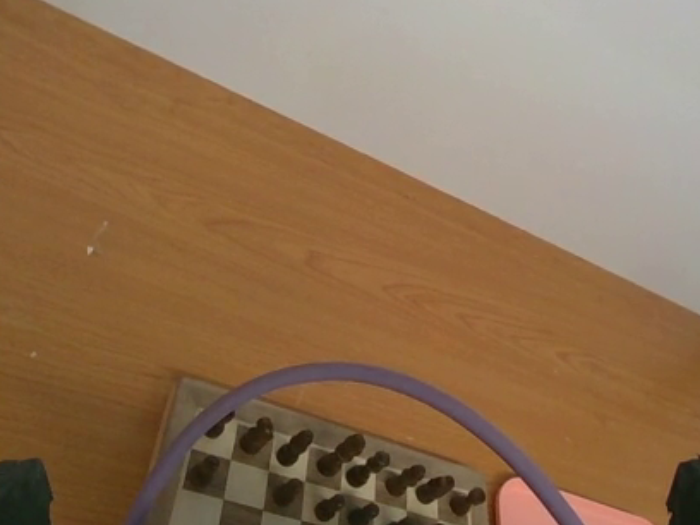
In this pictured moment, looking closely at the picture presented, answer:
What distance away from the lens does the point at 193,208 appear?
645 millimetres

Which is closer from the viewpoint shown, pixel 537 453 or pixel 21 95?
pixel 21 95

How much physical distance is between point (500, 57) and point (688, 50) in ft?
0.637

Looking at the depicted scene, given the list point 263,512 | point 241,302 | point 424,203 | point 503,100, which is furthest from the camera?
point 424,203

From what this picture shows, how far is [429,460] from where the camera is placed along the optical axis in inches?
22.95

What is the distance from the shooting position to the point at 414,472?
52.3cm

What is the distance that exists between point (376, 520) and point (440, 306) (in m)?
0.277

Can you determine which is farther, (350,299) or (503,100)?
(503,100)

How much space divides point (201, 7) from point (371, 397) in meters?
0.435

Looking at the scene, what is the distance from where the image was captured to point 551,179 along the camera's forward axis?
83.9 centimetres

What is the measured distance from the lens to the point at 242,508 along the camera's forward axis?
47.7 centimetres

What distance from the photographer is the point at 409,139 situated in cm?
80.8

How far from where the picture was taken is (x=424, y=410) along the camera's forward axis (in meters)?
0.644

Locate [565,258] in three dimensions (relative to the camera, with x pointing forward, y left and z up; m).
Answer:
(0.922, -0.297, 0.006)

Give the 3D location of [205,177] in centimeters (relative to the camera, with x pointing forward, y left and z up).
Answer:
(67.5, 14.5, 8.5)

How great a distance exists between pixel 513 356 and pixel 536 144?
0.831 feet

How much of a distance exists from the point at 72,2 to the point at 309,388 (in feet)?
1.565

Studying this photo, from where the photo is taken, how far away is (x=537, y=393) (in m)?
0.737

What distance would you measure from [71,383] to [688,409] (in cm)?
75.2

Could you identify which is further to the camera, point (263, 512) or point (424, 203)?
point (424, 203)

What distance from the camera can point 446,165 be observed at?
0.835 metres

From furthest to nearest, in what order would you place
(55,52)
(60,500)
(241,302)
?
(55,52) > (241,302) > (60,500)

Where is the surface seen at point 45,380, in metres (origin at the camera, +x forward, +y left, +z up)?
(0.484, 0.220, -0.085)
